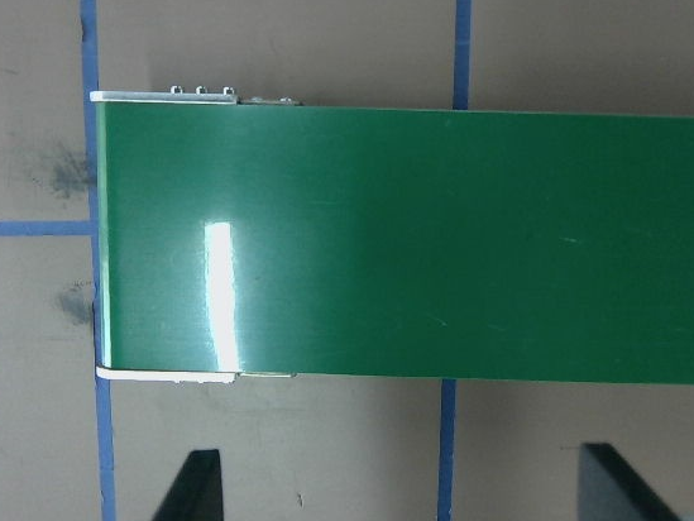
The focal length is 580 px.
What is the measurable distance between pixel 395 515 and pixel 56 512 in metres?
0.24

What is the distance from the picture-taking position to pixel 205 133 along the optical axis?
32.1 centimetres

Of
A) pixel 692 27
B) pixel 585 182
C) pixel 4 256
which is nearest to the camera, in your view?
pixel 585 182

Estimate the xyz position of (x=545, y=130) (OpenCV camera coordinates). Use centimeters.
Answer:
(10.9, -7.1, 31.7)

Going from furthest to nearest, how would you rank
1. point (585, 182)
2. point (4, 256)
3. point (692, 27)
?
point (4, 256), point (692, 27), point (585, 182)

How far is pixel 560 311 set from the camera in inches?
13.03

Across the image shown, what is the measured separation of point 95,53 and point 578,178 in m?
0.31

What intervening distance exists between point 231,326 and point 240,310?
11 mm

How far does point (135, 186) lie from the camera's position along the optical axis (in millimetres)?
325

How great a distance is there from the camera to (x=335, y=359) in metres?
0.34

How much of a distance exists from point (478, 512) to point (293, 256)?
239 millimetres

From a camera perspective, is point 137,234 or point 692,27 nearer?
point 137,234

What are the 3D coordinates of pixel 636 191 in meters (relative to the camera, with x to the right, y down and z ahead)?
(0.161, -0.038, 0.322)

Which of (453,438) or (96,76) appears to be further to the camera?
(453,438)

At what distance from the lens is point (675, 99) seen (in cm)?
37.7

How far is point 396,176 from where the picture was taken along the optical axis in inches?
12.74

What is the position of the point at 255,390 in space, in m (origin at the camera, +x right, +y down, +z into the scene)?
(-0.064, 0.090, 0.412)

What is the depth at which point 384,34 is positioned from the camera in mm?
374

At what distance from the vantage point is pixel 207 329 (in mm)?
337

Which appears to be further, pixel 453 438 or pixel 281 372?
pixel 453 438

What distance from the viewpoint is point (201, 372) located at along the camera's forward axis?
13.33 inches

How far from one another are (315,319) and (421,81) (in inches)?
6.70

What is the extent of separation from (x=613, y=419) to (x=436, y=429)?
0.12m
